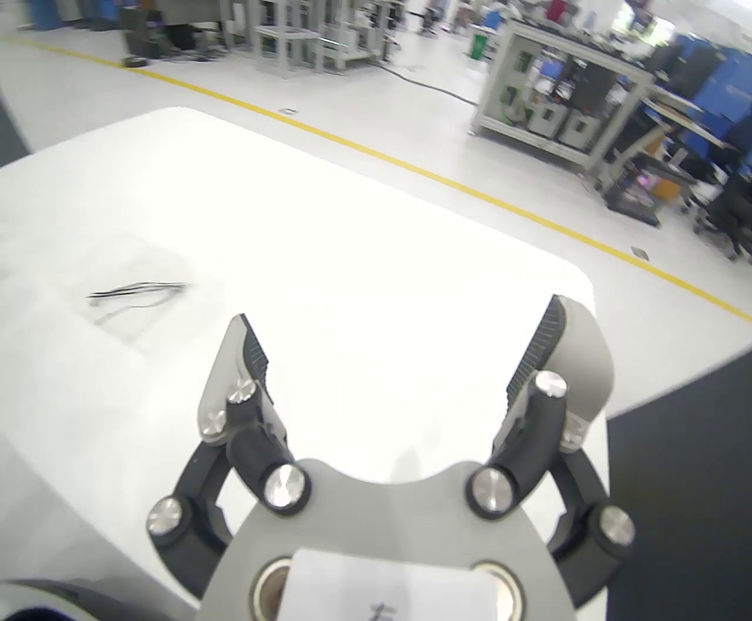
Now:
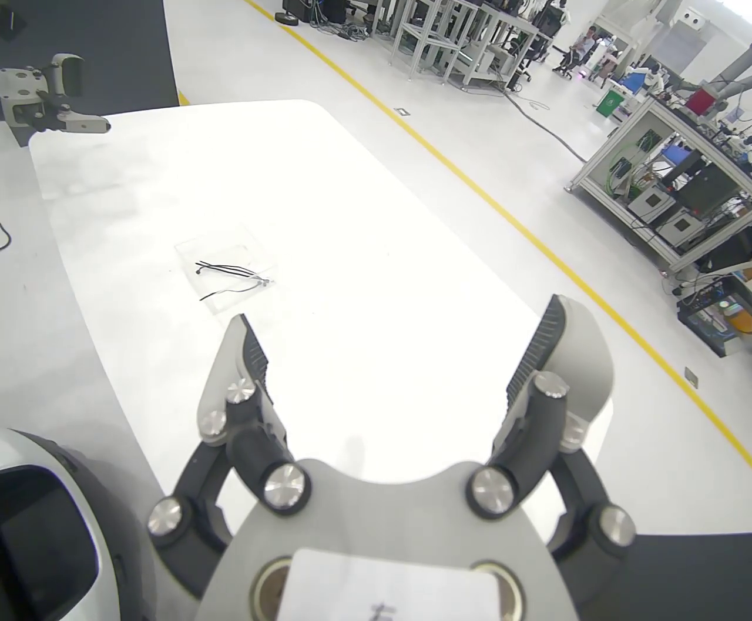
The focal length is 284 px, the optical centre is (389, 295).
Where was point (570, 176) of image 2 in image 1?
[469, 120]
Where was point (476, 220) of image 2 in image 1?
[400, 186]
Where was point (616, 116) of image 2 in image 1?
[488, 57]
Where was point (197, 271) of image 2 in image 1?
[91, 301]
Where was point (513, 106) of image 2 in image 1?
[392, 75]
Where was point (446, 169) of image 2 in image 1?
[353, 150]
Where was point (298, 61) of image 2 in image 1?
[166, 97]
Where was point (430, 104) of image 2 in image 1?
[315, 96]
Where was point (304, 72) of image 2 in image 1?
[175, 105]
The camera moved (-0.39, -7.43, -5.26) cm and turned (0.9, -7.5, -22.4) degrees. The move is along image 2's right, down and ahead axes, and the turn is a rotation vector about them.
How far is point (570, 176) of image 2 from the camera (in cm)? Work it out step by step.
Match in image 1: (469, 120)
Lens distortion: small
Without the rotation = (469, 120) rotated by (-0.9, 7.5, 22.4) degrees = (574, 169)
Shift in y = 169 - 176 = -7 px, too small to triangulate
Depth by eye: about 312.1 cm
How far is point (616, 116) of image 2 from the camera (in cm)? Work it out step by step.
Match in image 1: (488, 57)
Lens distortion: too large to triangulate
Depth by eye: about 473.9 cm
